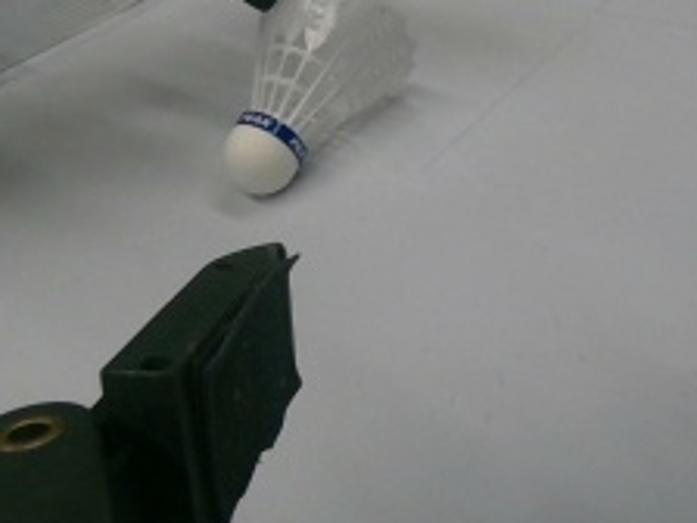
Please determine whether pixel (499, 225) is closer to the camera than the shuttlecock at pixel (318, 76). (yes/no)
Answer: yes
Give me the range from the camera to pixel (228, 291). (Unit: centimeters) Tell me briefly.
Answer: The distance between the lens and pixel (228, 291) is 8.8 cm.
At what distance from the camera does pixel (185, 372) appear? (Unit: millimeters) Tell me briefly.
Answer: The distance between the lens and pixel (185, 372) is 71 mm.
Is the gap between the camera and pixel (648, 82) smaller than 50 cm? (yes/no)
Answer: yes
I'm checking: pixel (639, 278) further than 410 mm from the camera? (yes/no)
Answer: no
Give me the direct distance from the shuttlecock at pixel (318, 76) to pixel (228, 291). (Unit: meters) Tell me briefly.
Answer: The real-world distance between the shuttlecock at pixel (318, 76) and pixel (228, 291) is approximately 0.163 m.
